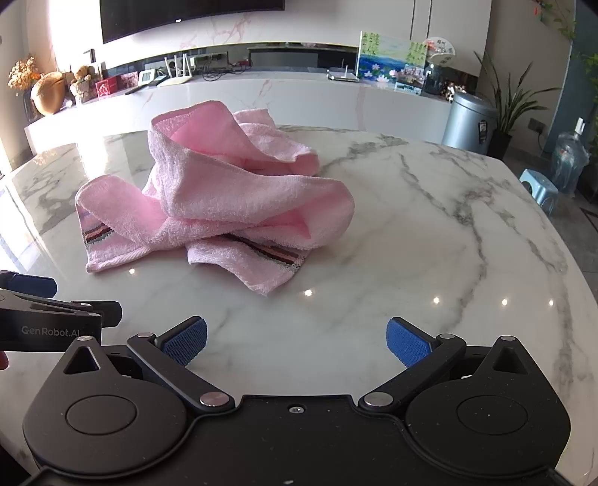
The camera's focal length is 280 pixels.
1. How much distance separates the camera from the long white counter located at <262, 97>? Tell me briefly.
That's 44.7 in.
2. How much distance separates the camera from the grey bin located at <469, 123>? Tell me briefly.
That's 32.4 in.
3. How much distance separates the camera from the point at <277, 383>? Tell me briefly.
That's 6.0 in.
4. How much distance separates the camera from the point at <156, 158>? Tell me briefly.
That's 7.2 in.
5. How much distance separates the camera from the towel located at <224, 198>? Tell me briefly.
That's 7.2 in.
6. How much distance separates the camera from the point at <348, 108>? Tell me briefly.
That's 43.2 in.
7. Between the point at <471, 286> and the point at <397, 75>, which is nearer the lens? Tell me briefly.
The point at <471, 286> is closest.
